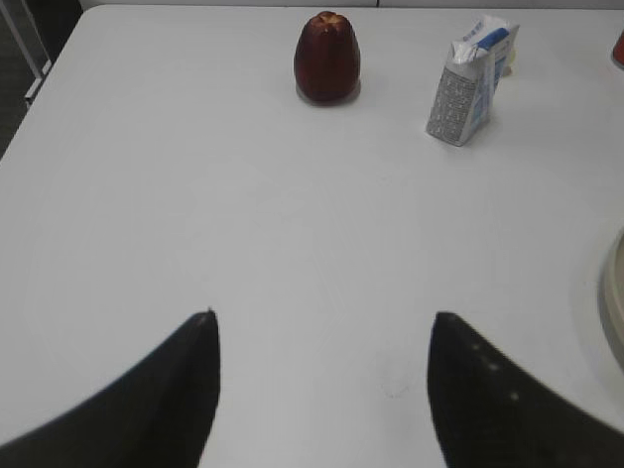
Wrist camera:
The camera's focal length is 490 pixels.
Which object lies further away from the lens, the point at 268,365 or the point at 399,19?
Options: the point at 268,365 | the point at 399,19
the point at 399,19
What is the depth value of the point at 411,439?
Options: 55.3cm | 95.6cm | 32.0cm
32.0cm
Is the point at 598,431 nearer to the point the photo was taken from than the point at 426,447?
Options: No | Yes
Yes
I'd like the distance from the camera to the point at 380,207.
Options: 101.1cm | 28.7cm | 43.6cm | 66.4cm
43.6cm
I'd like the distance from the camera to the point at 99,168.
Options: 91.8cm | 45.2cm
45.2cm
